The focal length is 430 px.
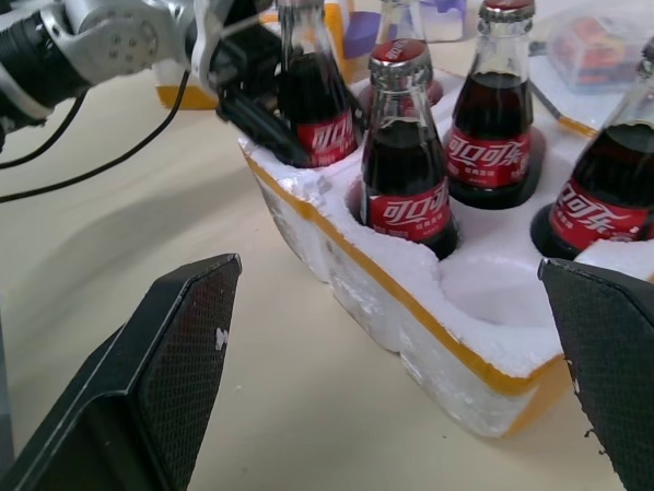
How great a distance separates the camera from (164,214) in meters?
0.418

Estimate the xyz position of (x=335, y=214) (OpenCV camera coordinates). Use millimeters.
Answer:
(5, -17, 242)

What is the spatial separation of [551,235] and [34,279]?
1.366 ft

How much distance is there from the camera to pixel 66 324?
0.341 metres

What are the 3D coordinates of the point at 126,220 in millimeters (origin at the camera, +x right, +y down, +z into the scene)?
(-197, -25, 422)

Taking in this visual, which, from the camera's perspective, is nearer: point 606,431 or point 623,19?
point 606,431

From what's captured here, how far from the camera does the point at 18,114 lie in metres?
0.302

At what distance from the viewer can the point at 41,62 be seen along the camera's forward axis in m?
0.283

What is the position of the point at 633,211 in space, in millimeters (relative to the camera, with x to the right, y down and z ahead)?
(143, -16, 198)

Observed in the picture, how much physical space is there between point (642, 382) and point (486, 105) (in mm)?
197

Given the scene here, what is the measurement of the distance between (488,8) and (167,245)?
30.6 centimetres

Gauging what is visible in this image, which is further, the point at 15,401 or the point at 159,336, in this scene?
the point at 15,401

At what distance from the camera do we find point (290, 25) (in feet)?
0.810

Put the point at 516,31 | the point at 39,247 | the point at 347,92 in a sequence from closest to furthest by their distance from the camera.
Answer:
the point at 516,31 → the point at 347,92 → the point at 39,247

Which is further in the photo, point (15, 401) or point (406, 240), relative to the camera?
point (15, 401)

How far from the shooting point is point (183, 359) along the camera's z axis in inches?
2.72

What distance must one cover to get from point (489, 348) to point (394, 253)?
0.066 meters

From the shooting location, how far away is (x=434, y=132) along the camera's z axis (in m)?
0.221

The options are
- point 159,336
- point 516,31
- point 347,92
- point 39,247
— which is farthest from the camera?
point 39,247

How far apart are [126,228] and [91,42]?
0.182 metres

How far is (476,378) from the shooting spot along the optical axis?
18.3 cm

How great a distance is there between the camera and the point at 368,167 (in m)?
0.230

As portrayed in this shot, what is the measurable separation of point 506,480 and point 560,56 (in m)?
0.465
